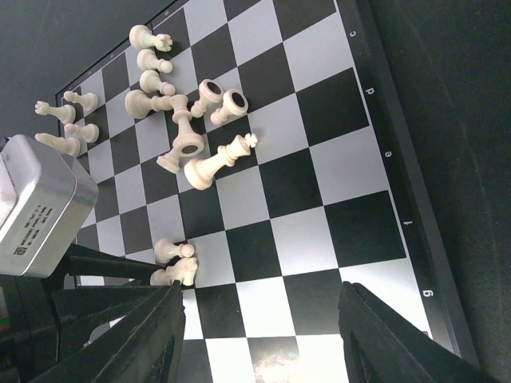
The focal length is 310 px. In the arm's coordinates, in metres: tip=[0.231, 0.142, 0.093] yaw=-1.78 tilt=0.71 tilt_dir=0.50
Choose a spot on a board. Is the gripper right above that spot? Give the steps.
Board: pixel (311, 213)
Going straight down, the gripper lands at: (329, 267)
Offset right in the picture ≈ -0.009 m
Offset up in the picture ≈ 0.027 m
Picture right, in the arm's axes = (cos(yaw), sin(yaw)) = (cos(-1.78), sin(-1.78)) = (-0.208, -0.978)
Picture up, in the arm's axes = (-sin(yaw), cos(yaw)) = (0.978, -0.208)
Move = offset right · picture right + offset up · picture up = -0.009 · (-0.208, -0.978) + 0.027 · (0.978, -0.208) = (0.028, 0.003) m
Target = tip + move = (0.231, 0.142) + (0.028, 0.003) = (0.259, 0.145) m
Distance to move = √(0.028² + 0.003²) = 0.028 m
Lined up (within 0.02 m)? 0.028 ≥ 0.02, so no
